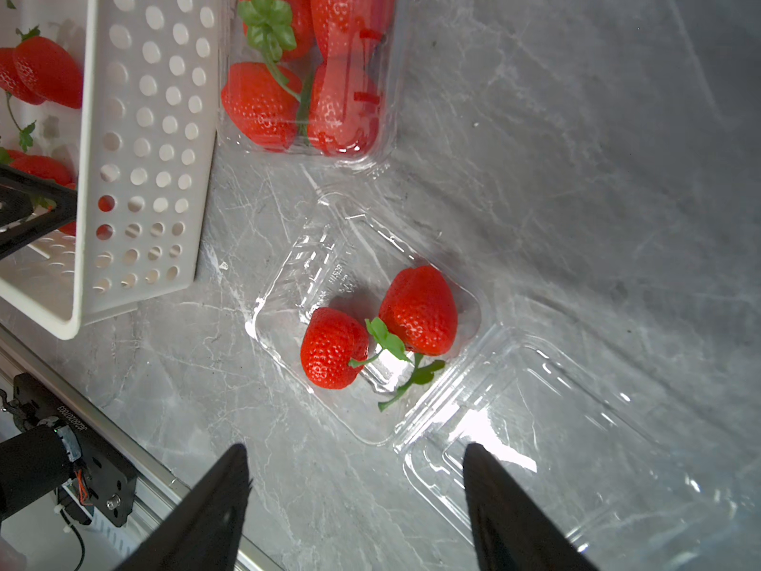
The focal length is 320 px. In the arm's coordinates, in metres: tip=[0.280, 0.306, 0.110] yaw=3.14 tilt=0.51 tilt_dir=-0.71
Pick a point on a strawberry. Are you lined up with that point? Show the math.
Strawberry: at (335, 341)
Spot straight below the gripper: (416, 363)
Gap right in the image ≈ -0.042 m
Gap up in the image ≈ 0.008 m
Image right, in the arm's axes = (cos(yaw), sin(yaw)) = (cos(3.14), sin(3.14)) = (-1.000, 0.002)
Image up, in the arm's axes = (-sin(yaw), cos(yaw)) = (-0.002, -1.000)
Move = gap right · image right + gap up · image up = -0.042 · (-1.000, 0.002) + 0.008 · (-0.002, -1.000) = (0.042, -0.008) m
New position = tip + move = (0.280, 0.306) + (0.042, -0.008) = (0.322, 0.298) m
Length of the move = √(0.042² + (-0.008)²) = 0.043 m
Lined up (within 0.02 m)? 0.043 ≥ 0.02, so no
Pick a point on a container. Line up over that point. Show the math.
Container: at (582, 435)
Spot straight below the gripper: (416, 363)
Gap right in the image ≈ 0.079 m
Gap up in the image ≈ -0.030 m
Image right, in the arm's axes = (cos(yaw), sin(yaw)) = (cos(3.14), sin(3.14)) = (-1.000, 0.002)
Image up, in the arm's axes = (-sin(yaw), cos(yaw)) = (-0.002, -1.000)
Move = gap right · image right + gap up · image up = 0.079 · (-1.000, 0.002) + (-0.030) · (-0.002, -1.000) = (-0.079, 0.030) m
New position = tip + move = (0.280, 0.306) + (-0.079, 0.030) = (0.201, 0.336) m
Length of the move = √((-0.079)² + 0.030²) = 0.085 m
Lined up to begin with (within 0.02 m)? 0.085 ≥ 0.02, so no
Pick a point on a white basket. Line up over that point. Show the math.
White basket: at (135, 143)
Spot straight below the gripper: (416, 363)
Gap right in the image ≈ -0.151 m
Gap up in the image ≈ 0.107 m
Image right, in the arm's axes = (cos(yaw), sin(yaw)) = (cos(3.14), sin(3.14)) = (-1.000, 0.002)
Image up, in the arm's axes = (-sin(yaw), cos(yaw)) = (-0.002, -1.000)
Move = gap right · image right + gap up · image up = -0.151 · (-1.000, 0.002) + 0.107 · (-0.002, -1.000) = (0.151, -0.107) m
New position = tip + move = (0.280, 0.306) + (0.151, -0.107) = (0.431, 0.199) m
Length of the move = √(0.151² + (-0.107)²) = 0.185 m
Lined up to begin with (within 0.02 m)? 0.185 ≥ 0.02, so no
